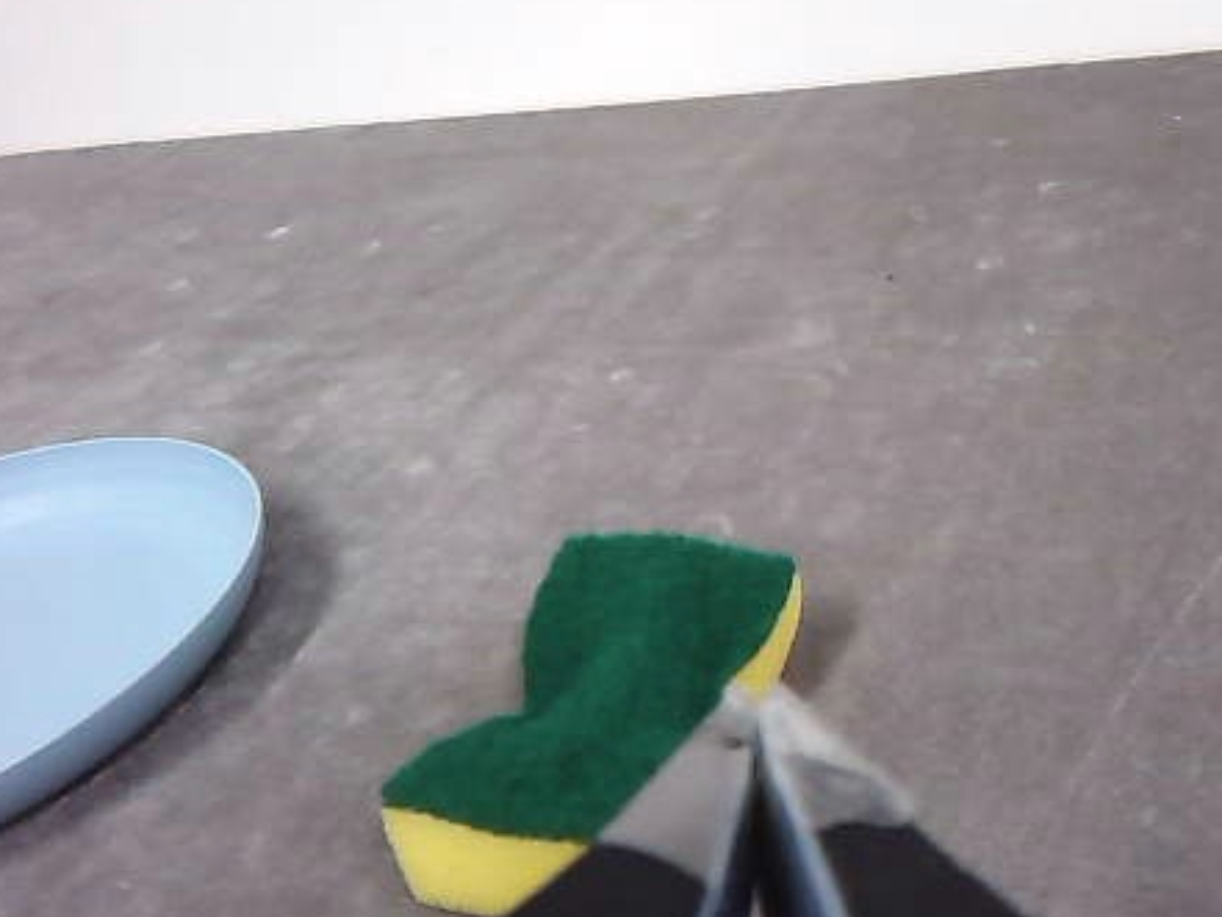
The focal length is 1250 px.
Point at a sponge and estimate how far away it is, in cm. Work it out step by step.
Position in the image: (647, 621)
Endpoints: (395, 854), (743, 548)
Apparent span = √((743 - 395)² + (854 - 548)²) = 463 px
Real span ≈ 11.0 cm
Distance from the camera = focal length × real span / apparent span = 1250 × 11.0 / 463 = 29.7 cm
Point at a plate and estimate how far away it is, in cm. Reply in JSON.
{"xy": [51, 588], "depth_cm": 41.5}
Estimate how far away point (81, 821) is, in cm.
32.4
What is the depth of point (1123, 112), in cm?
65.3
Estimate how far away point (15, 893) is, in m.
0.307
